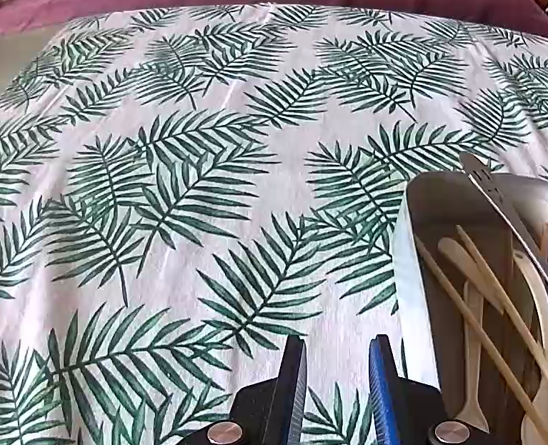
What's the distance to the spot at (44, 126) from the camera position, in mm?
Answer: 399
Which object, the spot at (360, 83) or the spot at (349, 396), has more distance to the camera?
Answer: spot at (360, 83)
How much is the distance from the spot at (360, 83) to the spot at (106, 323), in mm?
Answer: 328
